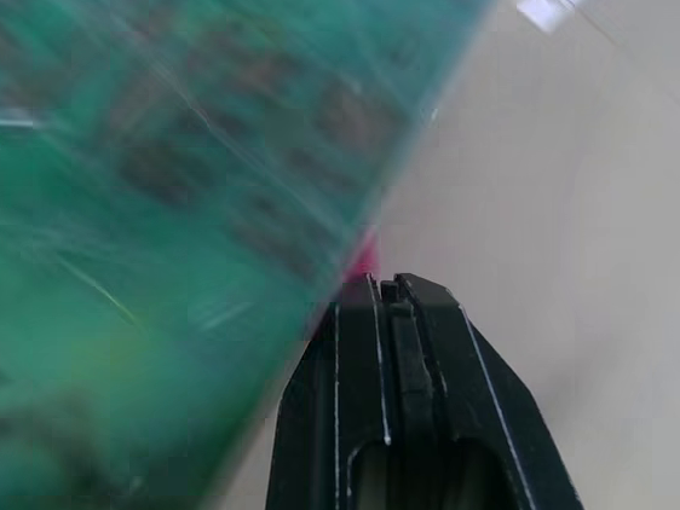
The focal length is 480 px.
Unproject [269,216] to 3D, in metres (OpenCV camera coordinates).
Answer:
(-0.014, -0.007, 0.093)

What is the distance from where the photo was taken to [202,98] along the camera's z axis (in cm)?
10.5

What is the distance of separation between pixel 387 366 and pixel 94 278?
58 mm

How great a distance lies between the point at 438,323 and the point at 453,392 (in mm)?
12

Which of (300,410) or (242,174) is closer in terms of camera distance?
(300,410)

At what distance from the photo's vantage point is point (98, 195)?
0.309 feet

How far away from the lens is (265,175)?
0.320ft

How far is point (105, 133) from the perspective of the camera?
9.9 cm

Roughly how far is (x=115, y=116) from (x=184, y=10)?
3.3 cm

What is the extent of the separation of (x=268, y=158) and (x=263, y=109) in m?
0.01

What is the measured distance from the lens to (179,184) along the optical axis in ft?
0.32

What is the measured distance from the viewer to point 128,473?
7.4 centimetres

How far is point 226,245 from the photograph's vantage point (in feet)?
0.30

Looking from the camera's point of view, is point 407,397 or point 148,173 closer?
point 407,397

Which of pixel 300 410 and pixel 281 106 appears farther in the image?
pixel 281 106

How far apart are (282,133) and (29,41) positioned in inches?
2.47

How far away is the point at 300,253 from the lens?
9.0cm

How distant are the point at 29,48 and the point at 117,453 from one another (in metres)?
0.09

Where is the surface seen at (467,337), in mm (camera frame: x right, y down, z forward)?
(19, 12, 71)

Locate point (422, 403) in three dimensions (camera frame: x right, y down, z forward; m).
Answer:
(0.011, 0.020, 0.064)

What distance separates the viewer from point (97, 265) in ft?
0.29
